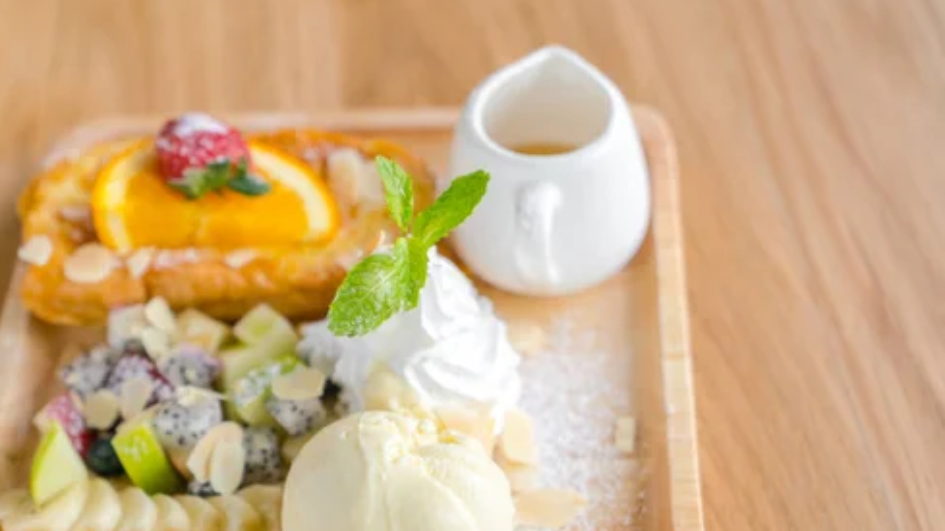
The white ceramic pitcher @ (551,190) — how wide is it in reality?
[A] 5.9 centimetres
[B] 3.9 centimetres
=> A
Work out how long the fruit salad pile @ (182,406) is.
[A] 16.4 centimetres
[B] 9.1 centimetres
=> B
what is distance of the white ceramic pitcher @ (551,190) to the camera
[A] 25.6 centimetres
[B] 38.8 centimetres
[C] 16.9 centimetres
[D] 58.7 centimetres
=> D
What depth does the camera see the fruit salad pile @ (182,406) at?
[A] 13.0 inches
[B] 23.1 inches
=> B
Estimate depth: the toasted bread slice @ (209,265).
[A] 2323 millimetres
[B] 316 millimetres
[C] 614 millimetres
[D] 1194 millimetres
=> C
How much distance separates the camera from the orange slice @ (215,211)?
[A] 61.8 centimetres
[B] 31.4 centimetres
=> A
